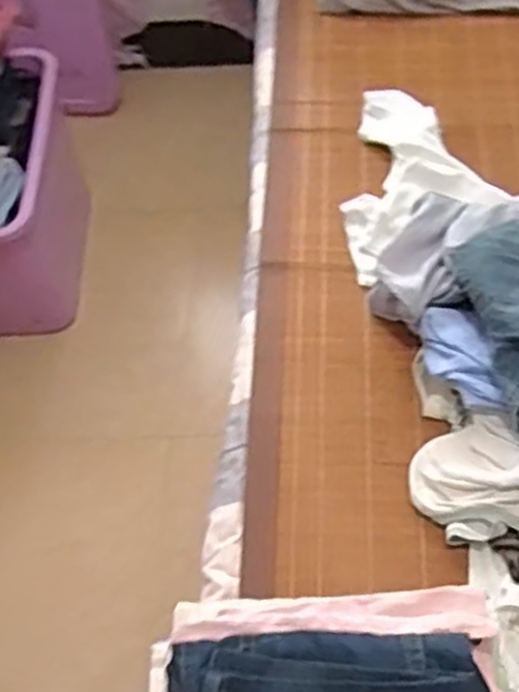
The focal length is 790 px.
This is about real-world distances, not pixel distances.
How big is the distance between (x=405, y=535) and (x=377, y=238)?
1.578 ft

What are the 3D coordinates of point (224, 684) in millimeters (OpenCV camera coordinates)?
(-28, 246, 552)

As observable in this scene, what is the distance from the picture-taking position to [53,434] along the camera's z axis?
1696 millimetres

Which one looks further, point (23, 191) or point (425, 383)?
point (23, 191)

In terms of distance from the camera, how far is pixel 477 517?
93.4 centimetres

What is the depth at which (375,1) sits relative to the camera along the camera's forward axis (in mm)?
1594

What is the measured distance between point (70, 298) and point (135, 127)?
1.888 feet

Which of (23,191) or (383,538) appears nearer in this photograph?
(383,538)

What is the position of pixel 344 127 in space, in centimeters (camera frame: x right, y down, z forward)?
(15.1, -35.9, 142.0)

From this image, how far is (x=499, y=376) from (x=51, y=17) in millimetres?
1591

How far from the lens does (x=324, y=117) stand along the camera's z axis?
144.0cm

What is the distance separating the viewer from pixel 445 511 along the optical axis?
95.3cm

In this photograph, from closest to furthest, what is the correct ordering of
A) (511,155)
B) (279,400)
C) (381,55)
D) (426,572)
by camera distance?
(426,572), (279,400), (511,155), (381,55)

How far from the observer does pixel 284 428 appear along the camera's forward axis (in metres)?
1.062

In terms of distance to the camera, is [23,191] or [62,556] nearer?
[62,556]

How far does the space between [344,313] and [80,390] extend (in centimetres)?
78.5

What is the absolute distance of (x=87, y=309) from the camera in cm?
185.8

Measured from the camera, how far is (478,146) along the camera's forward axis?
4.514 ft

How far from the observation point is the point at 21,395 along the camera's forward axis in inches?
69.78

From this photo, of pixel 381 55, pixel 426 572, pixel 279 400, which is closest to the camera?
pixel 426 572

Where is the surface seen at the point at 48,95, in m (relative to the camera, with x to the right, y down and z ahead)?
(-0.406, -0.477, 1.770)

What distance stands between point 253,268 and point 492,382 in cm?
43.0

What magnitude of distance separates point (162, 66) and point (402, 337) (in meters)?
1.450
